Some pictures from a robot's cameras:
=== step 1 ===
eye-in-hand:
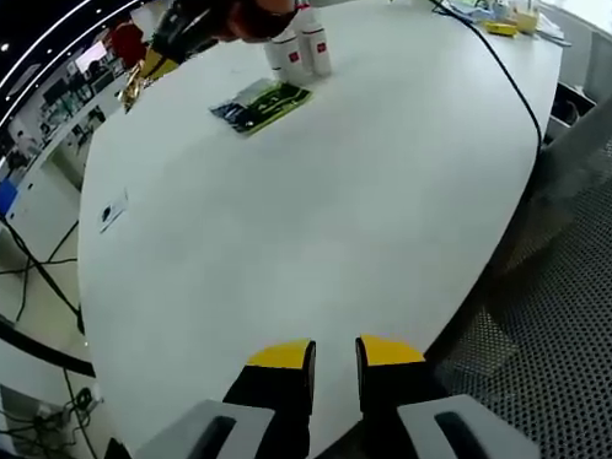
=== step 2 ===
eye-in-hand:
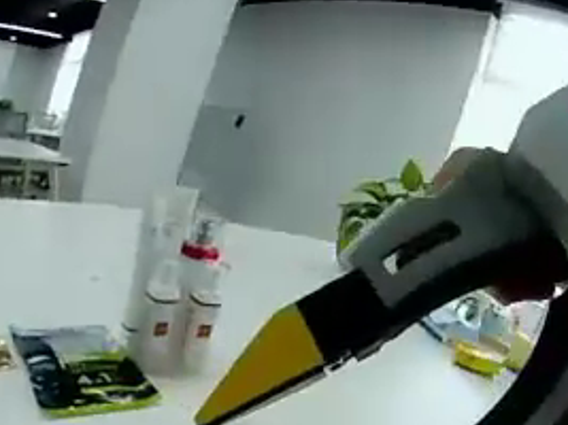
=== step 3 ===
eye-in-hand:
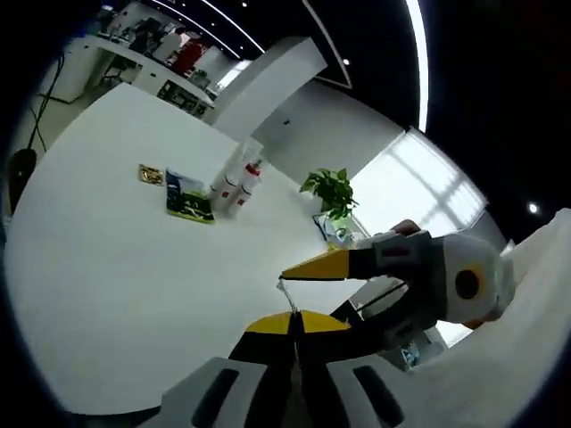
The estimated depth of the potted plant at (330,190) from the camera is 117.8 cm.
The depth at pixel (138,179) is 27.2 cm.
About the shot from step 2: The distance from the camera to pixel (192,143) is 392.7 cm.
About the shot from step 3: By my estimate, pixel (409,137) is 228.9 cm from the camera.
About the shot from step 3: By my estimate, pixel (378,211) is 243.9 cm from the camera.
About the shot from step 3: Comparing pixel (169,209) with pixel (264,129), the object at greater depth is pixel (264,129).
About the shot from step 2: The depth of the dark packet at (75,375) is 36.6 cm.
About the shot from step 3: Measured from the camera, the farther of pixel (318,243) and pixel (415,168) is pixel (415,168).
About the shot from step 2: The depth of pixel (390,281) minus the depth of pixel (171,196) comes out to -30.6 cm.
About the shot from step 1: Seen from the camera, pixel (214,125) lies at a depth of 35.7 cm.
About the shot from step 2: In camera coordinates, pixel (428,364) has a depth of 76.7 cm.
